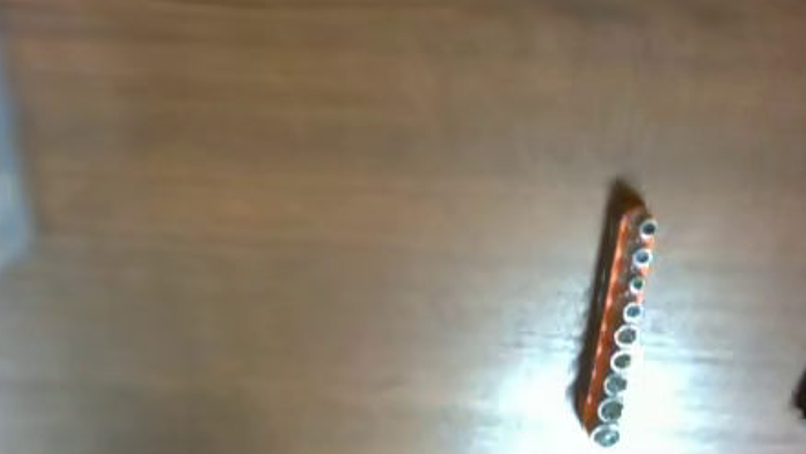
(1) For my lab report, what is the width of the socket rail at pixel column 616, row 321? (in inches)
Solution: Approximately 1.0 inches.
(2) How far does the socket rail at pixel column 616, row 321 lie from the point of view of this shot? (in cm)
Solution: 27.8 centimeters.
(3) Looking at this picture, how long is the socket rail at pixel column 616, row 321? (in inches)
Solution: 4.7 inches end to end.
